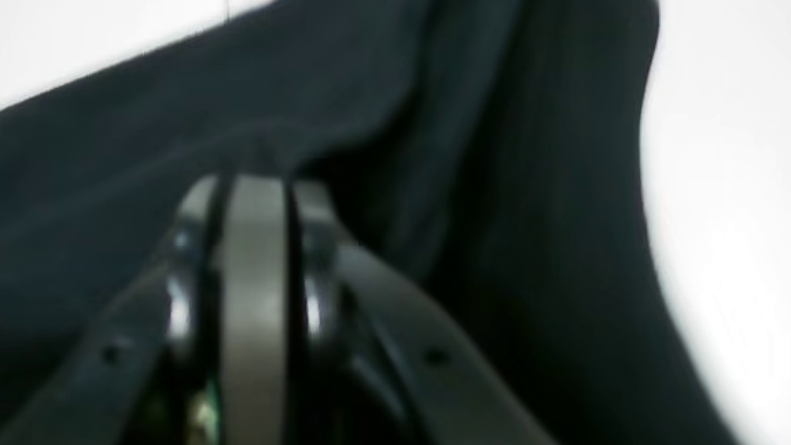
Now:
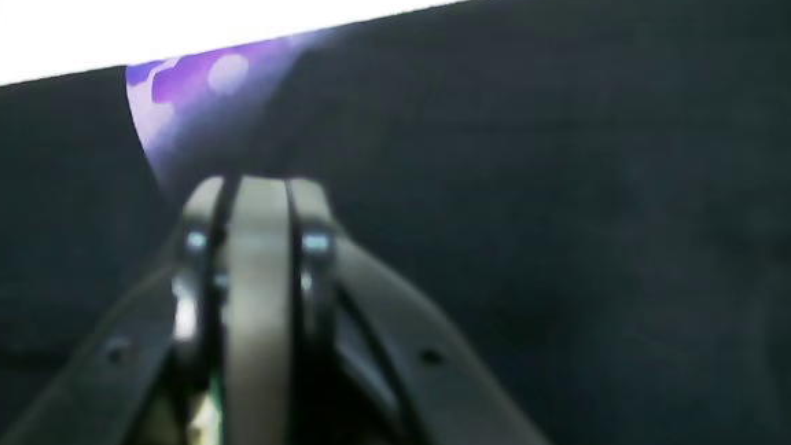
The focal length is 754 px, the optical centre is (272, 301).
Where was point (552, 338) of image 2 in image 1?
[269, 86]
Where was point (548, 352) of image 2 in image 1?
[267, 97]
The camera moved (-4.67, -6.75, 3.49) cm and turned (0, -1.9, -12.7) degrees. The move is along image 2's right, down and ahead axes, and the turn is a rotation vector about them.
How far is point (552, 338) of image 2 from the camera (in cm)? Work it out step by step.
Match in image 1: (269, 86)
Lens distortion: small
With the camera's turn undone = (269, 86) rotated by (0, 1.9, 12.7) degrees = (341, 93)
Disparity in y = 93 - 338 = -245 px
Pixels from centre = 93 - 301 = -208 px
Depth = (focal length * move down - pixels from centre * move ahead) / disparity = (754 * (-6.75) - (-208) * 3.49) / (-245) = (-5089.5 - (-725.92)) / (-245) = -4363.58 / (-245) = 17.8 cm
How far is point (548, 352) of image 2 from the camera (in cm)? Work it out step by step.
Match in image 1: (267, 97)
Lens distortion: small
With the camera's turn undone = (267, 97) rotated by (0, 1.9, 12.7) degrees = (337, 103)
Disparity in y = 103 - 352 = -249 px
Pixels from centre = 103 - 301 = -198 px
Depth = (focal length * move down - pixels from centre * move ahead) / disparity = (754 * (-6.75) - (-198) * 3.49) / (-249) = (-5089.5 - (-691.02)) / (-249) = -4398.48 / (-249) = 17.7 cm
